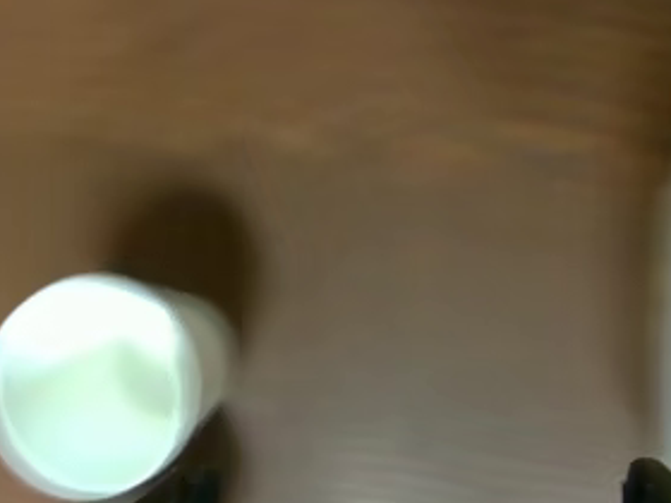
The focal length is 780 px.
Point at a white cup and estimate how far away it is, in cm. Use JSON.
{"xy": [104, 377], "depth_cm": 34.6}
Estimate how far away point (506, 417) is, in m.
0.35
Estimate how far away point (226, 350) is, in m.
0.36
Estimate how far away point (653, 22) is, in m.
0.35
